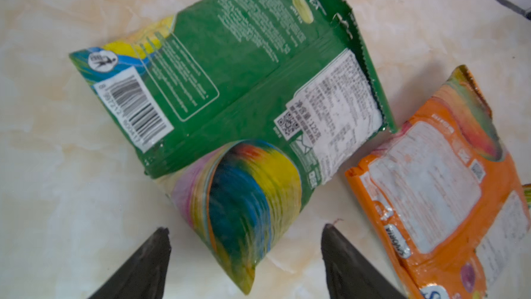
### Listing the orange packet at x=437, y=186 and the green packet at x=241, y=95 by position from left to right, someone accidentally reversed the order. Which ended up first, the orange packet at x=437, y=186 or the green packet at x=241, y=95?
The orange packet.

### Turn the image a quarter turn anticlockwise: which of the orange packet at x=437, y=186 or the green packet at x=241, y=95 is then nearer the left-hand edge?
The green packet.

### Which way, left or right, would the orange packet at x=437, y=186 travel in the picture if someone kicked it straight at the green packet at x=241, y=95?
Left.

